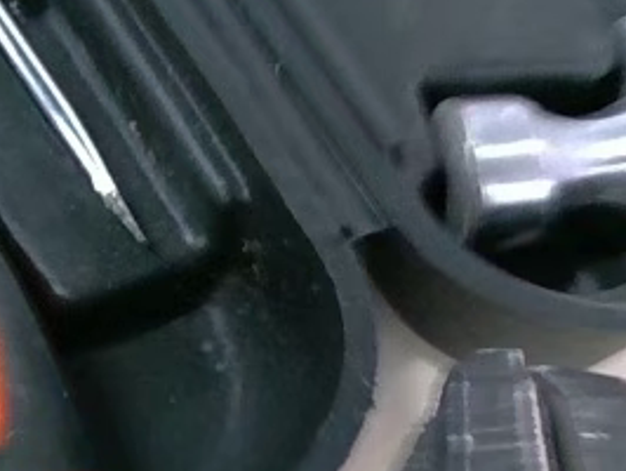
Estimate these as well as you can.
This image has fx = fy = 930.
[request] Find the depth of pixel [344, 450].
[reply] 0.103 meters
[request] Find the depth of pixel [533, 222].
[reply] 0.135 meters
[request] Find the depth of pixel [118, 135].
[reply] 0.139 meters
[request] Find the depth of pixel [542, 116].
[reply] 0.140 meters
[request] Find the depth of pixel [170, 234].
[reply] 0.130 meters
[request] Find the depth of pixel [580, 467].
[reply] 0.070 meters
